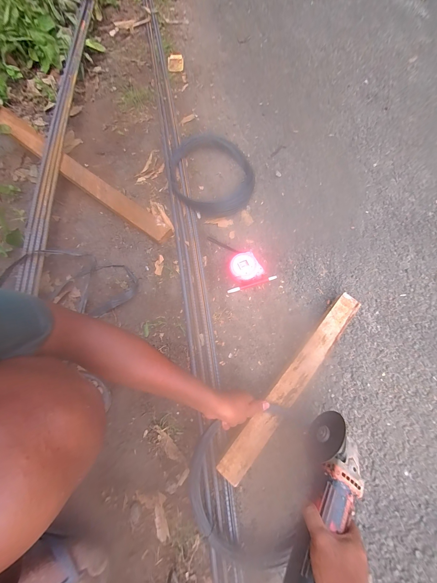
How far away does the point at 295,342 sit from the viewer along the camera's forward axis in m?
0.579

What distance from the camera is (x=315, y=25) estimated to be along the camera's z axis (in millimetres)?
961

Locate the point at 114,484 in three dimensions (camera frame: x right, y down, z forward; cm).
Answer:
(-22.8, 42.3, 48.4)

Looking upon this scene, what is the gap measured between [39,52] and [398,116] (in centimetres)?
138.7

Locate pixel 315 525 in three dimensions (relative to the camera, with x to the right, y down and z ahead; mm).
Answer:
(141, 341, 322)

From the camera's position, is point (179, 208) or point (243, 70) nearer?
point (179, 208)

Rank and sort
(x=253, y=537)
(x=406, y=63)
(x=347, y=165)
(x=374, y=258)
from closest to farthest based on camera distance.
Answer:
(x=253, y=537) → (x=374, y=258) → (x=347, y=165) → (x=406, y=63)

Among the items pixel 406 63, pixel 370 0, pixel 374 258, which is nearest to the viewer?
pixel 374 258

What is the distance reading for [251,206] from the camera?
716mm

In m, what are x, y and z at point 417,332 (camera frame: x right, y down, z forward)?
(0.517, 0.105, 0.573)

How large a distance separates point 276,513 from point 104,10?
192.9 cm

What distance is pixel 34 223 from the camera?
24.74 inches

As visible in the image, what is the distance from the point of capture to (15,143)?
75.6cm

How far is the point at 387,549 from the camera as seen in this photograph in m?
0.439

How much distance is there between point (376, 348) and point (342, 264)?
0.242m

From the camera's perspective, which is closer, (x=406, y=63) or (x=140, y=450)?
(x=140, y=450)

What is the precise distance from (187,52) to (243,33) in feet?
0.840

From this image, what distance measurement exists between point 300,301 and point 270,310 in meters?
0.087

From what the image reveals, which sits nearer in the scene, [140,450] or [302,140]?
[140,450]

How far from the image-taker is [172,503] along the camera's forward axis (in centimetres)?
46.7

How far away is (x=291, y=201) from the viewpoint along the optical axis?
71.9cm

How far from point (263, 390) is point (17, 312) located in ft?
1.638

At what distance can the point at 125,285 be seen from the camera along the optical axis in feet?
2.044
